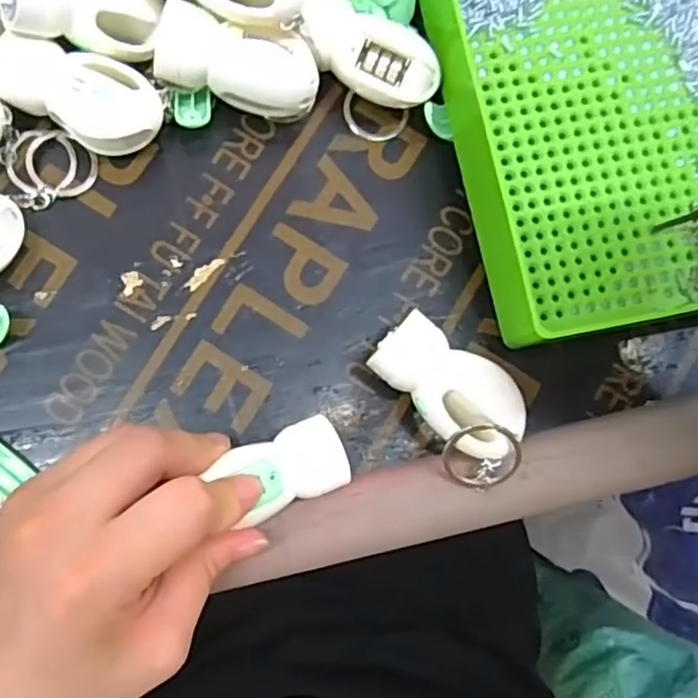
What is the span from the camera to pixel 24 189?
261mm

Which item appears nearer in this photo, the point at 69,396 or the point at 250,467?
the point at 250,467

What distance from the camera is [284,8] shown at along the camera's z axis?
0.25 metres

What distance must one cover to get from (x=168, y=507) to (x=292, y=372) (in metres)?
0.10

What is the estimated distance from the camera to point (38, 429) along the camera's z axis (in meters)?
0.24

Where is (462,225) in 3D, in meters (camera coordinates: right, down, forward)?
(0.049, -0.054, 0.296)

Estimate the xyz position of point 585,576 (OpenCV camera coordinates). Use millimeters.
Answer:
(286, 281, 805)

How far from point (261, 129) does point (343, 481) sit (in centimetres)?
16.1

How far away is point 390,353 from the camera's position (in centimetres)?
25.7

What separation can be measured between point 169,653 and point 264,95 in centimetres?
21.9

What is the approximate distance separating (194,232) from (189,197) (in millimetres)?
16

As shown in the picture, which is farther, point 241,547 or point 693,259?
point 693,259

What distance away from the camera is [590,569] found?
80.1 cm

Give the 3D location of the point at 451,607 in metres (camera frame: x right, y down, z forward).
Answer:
(0.063, 0.162, 0.399)

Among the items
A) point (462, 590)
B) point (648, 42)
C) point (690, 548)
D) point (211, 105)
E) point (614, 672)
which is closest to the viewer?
point (211, 105)

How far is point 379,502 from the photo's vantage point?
0.25 meters

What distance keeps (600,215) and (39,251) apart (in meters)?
0.24

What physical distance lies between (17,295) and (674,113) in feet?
0.98

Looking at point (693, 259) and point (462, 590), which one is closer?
point (693, 259)

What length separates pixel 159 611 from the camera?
19.4 cm

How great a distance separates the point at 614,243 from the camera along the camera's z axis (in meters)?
0.29

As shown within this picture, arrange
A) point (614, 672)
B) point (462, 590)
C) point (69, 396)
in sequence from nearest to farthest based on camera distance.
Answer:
point (69, 396) → point (462, 590) → point (614, 672)

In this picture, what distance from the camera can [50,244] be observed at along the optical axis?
0.26 metres
